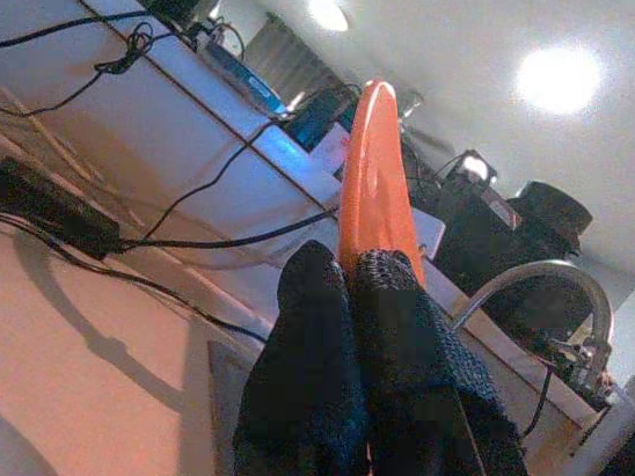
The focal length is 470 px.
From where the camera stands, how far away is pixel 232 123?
0.52 metres

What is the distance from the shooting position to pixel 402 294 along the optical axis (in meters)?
0.08

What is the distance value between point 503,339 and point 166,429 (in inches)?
20.48

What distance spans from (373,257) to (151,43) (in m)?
0.46

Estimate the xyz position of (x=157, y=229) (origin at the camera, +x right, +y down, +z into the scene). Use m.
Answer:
(-0.190, -0.009, 0.545)

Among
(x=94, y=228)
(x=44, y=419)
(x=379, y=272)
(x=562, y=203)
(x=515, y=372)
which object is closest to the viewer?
(x=379, y=272)

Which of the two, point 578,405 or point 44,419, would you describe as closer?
point 44,419

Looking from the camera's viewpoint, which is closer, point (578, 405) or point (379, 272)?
point (379, 272)

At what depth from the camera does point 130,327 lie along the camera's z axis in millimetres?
423

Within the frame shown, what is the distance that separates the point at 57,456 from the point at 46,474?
1.4 cm

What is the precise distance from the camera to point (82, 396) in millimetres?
298

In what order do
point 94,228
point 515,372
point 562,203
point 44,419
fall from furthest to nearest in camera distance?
point 562,203, point 515,372, point 94,228, point 44,419

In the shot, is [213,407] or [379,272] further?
[213,407]

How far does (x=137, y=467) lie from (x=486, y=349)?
54.8 cm

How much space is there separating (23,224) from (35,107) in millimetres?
146

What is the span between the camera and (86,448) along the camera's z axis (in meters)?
0.26

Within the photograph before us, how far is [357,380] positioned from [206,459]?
0.32m

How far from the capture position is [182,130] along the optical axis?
20.66 inches

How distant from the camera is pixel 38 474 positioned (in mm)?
226

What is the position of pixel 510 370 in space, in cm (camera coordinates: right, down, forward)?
(29.7, 20.3, 71.6)

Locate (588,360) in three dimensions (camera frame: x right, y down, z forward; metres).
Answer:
(0.259, 0.118, 0.445)

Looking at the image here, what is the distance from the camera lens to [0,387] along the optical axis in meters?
0.26

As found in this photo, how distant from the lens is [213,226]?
1.854ft
